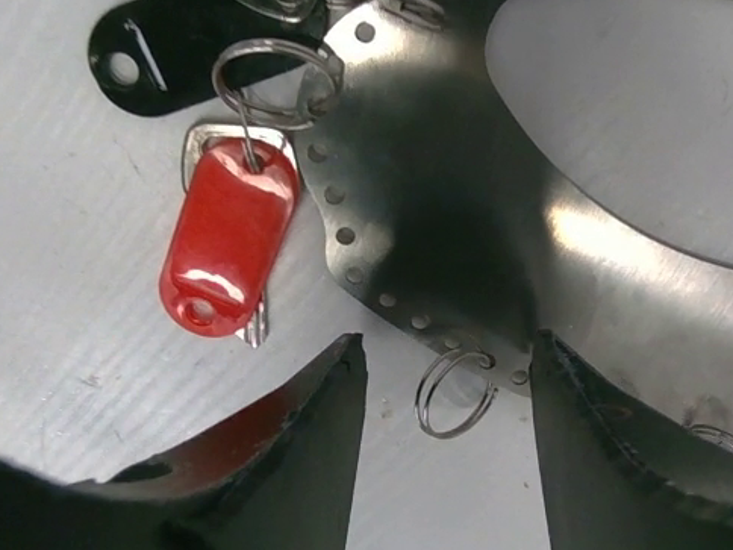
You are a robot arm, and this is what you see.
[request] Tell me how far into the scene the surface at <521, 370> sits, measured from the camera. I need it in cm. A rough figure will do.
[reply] 17 centimetres
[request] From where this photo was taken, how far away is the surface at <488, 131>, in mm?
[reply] 142 millimetres
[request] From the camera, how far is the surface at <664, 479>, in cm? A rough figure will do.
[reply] 7 centimetres
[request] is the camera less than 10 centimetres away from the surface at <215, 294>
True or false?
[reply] false
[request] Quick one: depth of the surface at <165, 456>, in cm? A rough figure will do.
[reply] 8 centimetres
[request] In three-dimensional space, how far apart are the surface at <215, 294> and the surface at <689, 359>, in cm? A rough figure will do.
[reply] 12 centimetres
